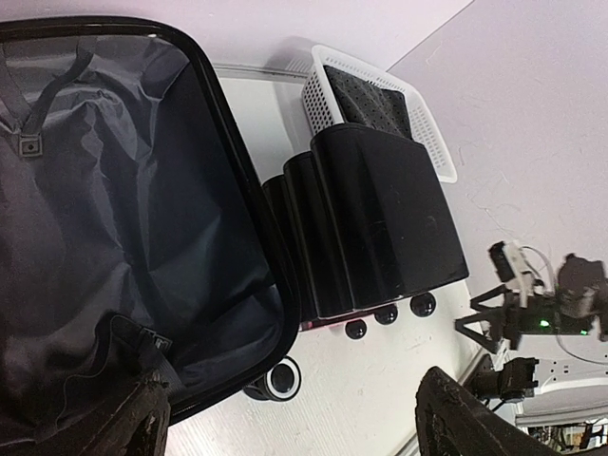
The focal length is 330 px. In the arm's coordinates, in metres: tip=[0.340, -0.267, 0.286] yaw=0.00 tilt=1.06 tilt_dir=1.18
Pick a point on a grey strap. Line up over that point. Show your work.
Grey strap: pixel (33, 142)
Where the gripper would land: (151, 376)
Offset right in the image ≈ -0.190 m
Offset up in the image ≈ 0.211 m
Image right, in the arm's axes = (cos(yaw), sin(yaw)) = (cos(0.00), sin(0.00)) = (1.000, 0.000)
Image up, in the arm's axes = (-sin(yaw), cos(yaw)) = (0.000, 1.000)
Move = offset right * image right + offset up * image up = -0.190 * (1.000, 0.000) + 0.211 * (0.000, 1.000) = (-0.190, 0.211) m
Target = tip + move = (0.340, -0.267) + (-0.190, 0.211) = (0.150, -0.056) m
Distance to move = sqrt((-0.190)^2 + 0.211^2) = 0.284 m
Lined up before moving (within 0.02 m)? 0.284 >= 0.02, so no
